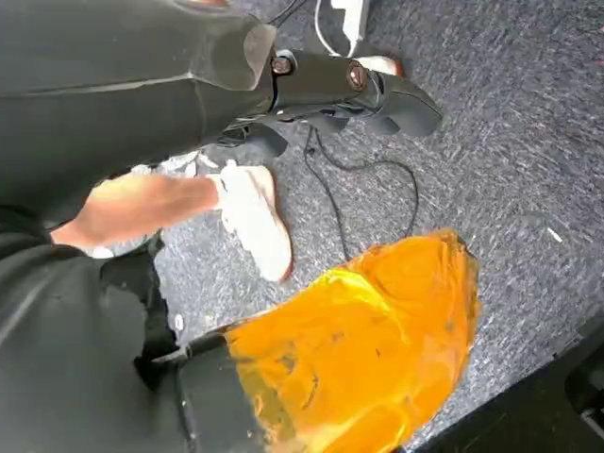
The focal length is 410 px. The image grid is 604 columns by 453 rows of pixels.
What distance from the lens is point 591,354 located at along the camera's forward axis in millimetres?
156

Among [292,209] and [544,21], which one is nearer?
[544,21]

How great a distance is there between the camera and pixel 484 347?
58.6 centimetres

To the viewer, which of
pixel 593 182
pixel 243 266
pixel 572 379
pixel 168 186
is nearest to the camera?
pixel 572 379

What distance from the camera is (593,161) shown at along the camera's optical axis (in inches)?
19.38

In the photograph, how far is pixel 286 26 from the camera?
0.914 m

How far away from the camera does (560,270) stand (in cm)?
51.6

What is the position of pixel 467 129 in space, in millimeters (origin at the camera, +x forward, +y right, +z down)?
(619, 263, -153)

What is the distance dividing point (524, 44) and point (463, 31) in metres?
0.106

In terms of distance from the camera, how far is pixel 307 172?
86.8 centimetres

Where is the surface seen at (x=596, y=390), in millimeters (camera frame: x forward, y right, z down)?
(167, 131, 73)

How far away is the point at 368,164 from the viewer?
75.5cm

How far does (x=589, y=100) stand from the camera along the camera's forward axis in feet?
1.637

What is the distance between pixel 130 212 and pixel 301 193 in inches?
13.55

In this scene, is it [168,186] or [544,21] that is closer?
[544,21]

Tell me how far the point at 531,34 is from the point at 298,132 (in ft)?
1.585

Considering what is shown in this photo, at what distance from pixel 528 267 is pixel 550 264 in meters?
0.030

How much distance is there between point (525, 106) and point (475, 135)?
8.1cm

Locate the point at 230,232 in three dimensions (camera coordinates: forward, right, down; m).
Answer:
(0.943, -0.160, 0.014)

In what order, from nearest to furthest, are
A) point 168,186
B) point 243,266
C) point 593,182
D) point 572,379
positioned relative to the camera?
point 572,379, point 593,182, point 168,186, point 243,266

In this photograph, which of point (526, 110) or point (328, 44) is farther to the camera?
point (328, 44)

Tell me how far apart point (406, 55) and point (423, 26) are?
53 mm

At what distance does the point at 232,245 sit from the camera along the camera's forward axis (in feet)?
3.381
